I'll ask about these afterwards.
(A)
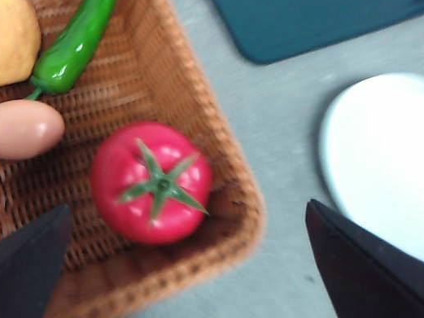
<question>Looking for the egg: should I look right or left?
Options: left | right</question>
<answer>left</answer>
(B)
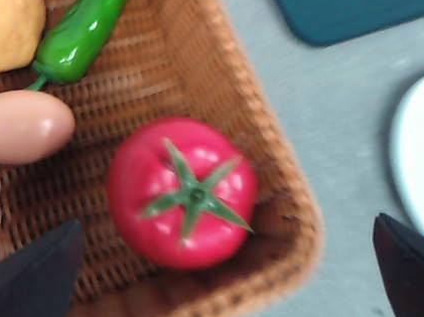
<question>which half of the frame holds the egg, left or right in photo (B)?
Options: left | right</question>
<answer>left</answer>
